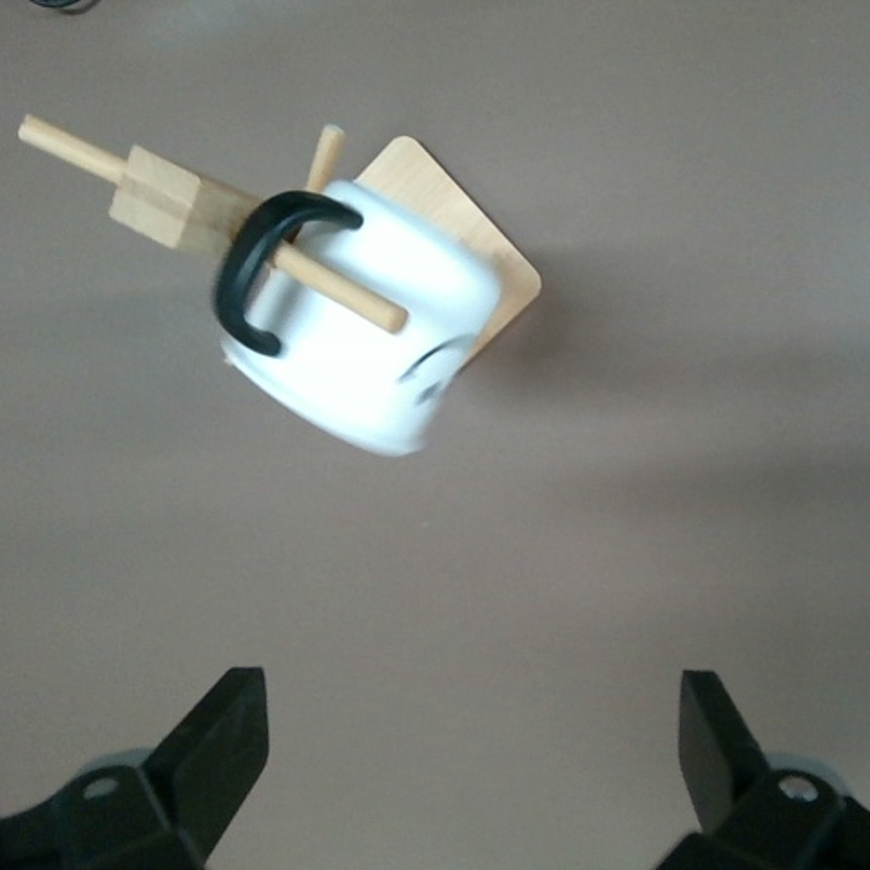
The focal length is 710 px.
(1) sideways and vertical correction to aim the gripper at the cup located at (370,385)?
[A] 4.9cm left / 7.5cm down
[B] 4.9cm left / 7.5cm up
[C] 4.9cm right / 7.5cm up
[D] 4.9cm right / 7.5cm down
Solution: B
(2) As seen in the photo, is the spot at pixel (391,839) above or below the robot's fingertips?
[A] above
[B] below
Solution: B
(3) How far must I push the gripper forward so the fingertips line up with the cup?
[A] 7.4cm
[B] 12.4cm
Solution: B
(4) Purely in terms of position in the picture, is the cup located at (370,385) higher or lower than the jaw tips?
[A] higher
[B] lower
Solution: A
